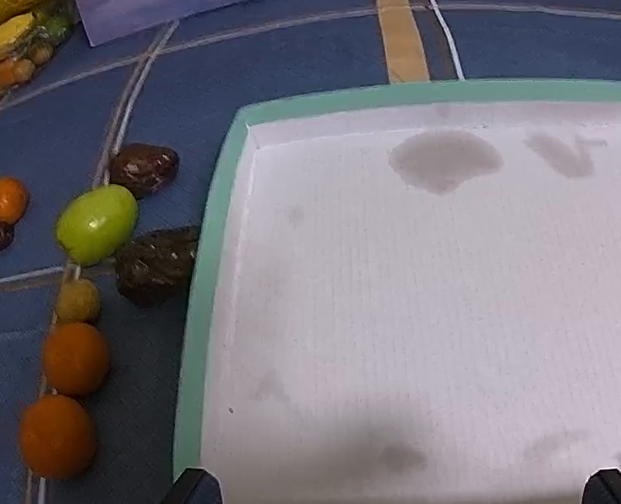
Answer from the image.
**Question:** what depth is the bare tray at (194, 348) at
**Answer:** 20.8 cm.

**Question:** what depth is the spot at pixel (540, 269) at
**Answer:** 22.2 cm.

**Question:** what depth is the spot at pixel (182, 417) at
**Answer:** 18.7 cm.

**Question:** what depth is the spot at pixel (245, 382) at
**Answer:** 22.0 cm.

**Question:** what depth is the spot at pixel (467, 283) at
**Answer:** 22.5 cm.

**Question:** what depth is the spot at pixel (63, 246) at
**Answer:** 26.9 cm.

